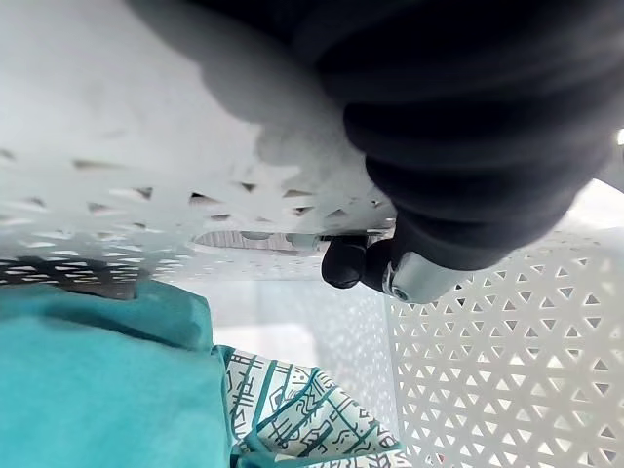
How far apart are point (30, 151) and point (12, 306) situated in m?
0.07

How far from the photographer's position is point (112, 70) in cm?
3.3

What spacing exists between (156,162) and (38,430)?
3.51 inches

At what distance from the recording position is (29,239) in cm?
7.2

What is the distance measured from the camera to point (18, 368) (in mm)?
80

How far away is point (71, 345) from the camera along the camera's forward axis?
3.62 inches

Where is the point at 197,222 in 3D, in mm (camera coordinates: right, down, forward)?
(-32, -5, 76)

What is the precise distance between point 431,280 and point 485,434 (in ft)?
0.64

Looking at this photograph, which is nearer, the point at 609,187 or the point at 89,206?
the point at 89,206

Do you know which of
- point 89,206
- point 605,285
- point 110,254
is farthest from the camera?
point 605,285

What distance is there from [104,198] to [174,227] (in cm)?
2.0

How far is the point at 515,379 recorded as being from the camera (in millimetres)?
189

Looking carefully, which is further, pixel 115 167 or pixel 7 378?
pixel 7 378

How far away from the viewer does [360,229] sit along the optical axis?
91mm

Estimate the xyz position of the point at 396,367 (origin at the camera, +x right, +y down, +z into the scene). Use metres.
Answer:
(0.061, 0.099, 0.235)

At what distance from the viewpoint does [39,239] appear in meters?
0.07

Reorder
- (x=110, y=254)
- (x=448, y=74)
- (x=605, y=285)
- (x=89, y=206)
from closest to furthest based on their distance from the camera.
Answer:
(x=448, y=74), (x=89, y=206), (x=110, y=254), (x=605, y=285)

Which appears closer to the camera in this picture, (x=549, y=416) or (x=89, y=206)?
(x=89, y=206)

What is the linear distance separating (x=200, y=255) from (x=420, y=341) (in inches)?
6.39

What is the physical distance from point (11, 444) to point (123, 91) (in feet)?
0.33

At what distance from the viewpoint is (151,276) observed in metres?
0.14

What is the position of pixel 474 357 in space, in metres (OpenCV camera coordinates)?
(0.109, 0.080, 0.208)

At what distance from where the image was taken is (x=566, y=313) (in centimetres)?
16.4
